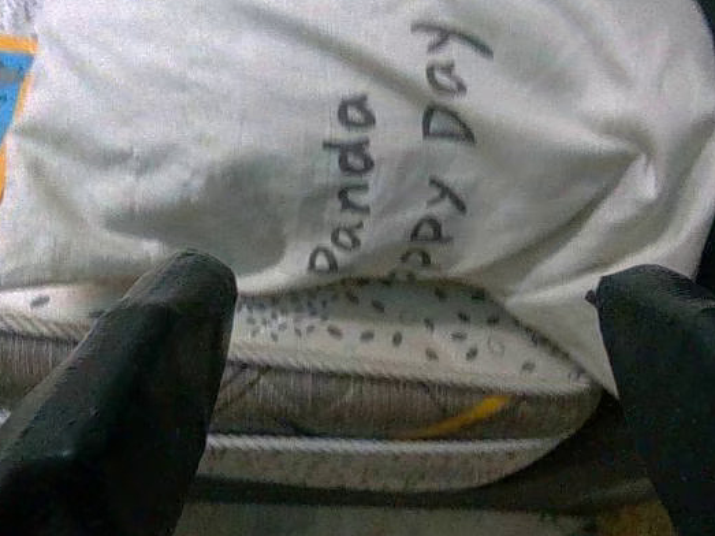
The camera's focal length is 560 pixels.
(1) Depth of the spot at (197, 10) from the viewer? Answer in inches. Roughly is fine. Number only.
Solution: 9
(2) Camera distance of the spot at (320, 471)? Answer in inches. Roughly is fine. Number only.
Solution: 15
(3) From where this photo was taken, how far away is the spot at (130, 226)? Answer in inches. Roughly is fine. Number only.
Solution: 10
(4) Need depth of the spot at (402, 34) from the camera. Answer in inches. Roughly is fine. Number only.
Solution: 9
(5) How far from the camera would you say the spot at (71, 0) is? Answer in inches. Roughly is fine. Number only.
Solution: 10
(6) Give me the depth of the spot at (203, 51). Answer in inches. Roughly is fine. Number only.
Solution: 9
